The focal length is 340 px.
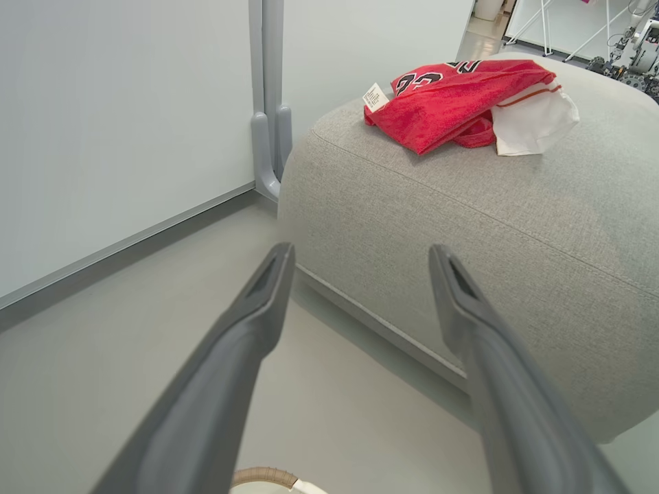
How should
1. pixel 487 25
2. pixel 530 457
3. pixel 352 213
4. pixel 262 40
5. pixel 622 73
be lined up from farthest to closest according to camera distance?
1. pixel 487 25
2. pixel 622 73
3. pixel 262 40
4. pixel 352 213
5. pixel 530 457

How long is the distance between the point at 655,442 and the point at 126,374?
84.4cm

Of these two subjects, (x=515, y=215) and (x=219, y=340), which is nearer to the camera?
(x=219, y=340)

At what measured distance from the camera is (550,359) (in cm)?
34.3

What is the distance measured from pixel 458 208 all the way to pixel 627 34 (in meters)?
3.182

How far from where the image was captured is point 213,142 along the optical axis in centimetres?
64.6

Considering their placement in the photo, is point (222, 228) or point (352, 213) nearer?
point (352, 213)

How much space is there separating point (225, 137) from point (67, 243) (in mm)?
320

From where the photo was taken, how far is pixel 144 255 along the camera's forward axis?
0.684m

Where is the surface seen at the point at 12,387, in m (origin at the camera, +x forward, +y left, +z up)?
(0.480, 0.446, -0.198)

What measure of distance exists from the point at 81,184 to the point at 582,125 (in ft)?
2.525

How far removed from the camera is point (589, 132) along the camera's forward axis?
46.8 cm

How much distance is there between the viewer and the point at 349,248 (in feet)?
1.485

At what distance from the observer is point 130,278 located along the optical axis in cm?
64.1

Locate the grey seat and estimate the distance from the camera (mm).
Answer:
[495, 234], 344 mm

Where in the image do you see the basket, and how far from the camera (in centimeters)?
(262, 475), 31.5 centimeters

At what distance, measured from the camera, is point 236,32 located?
22.37 inches

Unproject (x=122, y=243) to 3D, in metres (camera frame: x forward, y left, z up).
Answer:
(0.610, 0.366, 0.007)

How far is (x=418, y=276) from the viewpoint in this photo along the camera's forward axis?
15.78 inches
